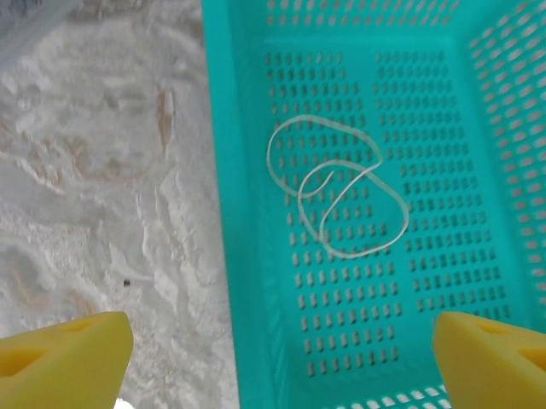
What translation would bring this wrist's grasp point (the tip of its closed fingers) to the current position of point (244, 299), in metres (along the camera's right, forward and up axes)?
(-0.015, 0.043, -0.003)

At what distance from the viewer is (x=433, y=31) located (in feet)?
0.994

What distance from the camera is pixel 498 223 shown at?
0.900 feet

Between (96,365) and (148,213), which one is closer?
(96,365)

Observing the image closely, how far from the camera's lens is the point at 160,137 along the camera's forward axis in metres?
0.252

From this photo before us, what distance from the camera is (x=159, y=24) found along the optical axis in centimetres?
27.3

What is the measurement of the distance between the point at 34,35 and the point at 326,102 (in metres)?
0.235

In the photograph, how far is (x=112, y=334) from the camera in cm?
8.4

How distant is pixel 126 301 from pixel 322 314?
0.136 meters

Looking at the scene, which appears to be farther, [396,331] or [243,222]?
[396,331]

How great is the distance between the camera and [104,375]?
0.266ft

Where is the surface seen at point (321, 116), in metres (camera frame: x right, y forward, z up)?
(0.036, 0.271, 0.072)

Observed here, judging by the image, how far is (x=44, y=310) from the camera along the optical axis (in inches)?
8.52

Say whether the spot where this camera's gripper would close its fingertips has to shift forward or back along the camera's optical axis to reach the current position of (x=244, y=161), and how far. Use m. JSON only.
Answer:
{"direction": "forward", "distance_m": 0.056}

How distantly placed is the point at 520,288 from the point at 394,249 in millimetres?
109

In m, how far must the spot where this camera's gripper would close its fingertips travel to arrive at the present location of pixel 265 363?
0.047

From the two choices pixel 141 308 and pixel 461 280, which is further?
pixel 461 280

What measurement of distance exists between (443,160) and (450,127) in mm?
34

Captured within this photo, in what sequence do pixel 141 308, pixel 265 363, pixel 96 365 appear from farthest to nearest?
pixel 141 308 → pixel 265 363 → pixel 96 365

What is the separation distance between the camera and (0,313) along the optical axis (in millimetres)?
212

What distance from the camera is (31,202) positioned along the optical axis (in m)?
0.230

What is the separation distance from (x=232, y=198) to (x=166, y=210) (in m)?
0.114

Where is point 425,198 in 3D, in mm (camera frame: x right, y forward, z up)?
(119, 268, 5)

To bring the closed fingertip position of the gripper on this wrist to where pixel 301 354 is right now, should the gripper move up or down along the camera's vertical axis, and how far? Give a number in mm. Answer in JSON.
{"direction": "down", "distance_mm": 69}

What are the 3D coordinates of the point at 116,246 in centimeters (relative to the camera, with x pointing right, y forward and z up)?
(-11.2, 23.2, -2.9)

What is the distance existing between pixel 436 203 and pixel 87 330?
260mm

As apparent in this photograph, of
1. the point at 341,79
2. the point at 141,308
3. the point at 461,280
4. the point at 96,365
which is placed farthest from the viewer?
the point at 341,79
